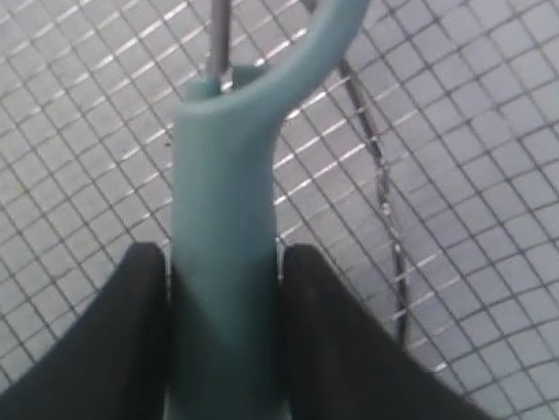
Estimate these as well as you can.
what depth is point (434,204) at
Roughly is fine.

I'd say 26 cm.

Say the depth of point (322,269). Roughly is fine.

Approximately 11 cm.

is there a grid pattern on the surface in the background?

Yes, the pale surface has a grid of thin lines.

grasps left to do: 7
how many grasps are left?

There are 7 grasps left.

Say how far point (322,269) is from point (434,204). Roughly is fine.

Just about 16 cm.

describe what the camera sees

Two dark, blurry gripper fingers are on either side of a teal handle-like object, over a pale surface with a grid pattern and a thin dark strand on it.

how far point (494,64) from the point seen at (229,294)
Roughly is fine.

Around 18 cm.

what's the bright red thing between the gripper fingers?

The thing between the fingers is blue-green, not red.

